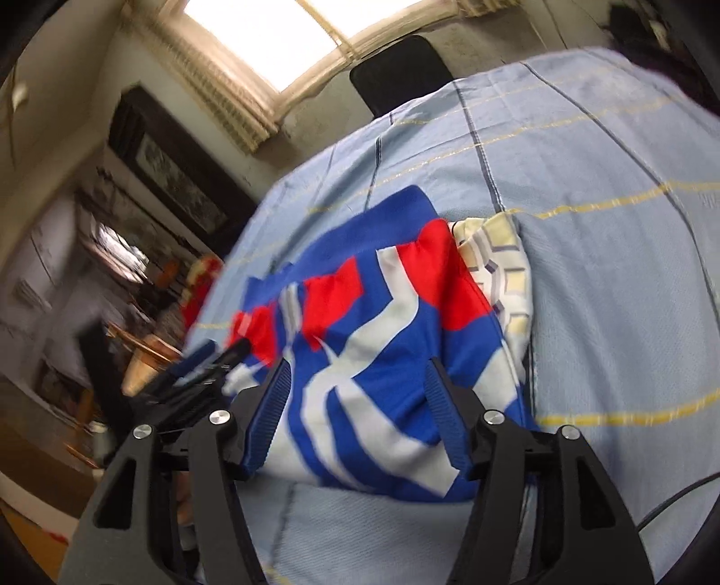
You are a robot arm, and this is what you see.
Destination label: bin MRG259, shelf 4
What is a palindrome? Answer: A palindrome is a word or phrase that reads the same forwards and backwards.
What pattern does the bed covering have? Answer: It is light blue with dark and yellow stripes that cross each other.
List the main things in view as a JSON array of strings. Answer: ["folded blue, red and white fabric", "cream patterned cloth", "light blue striped bed covering", "black gripper fingers", "window", "curtain", "dark framed panel on the wall", "black cable"]
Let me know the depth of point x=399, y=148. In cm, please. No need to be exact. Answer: 40 centimeters, roughly.
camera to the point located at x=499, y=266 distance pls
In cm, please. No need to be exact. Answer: I'd estimate 16 centimeters.
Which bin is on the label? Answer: Bin MRG259
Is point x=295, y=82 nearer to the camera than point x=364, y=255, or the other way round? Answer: Point x=364, y=255, I think.
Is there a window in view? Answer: Yes, at the top.
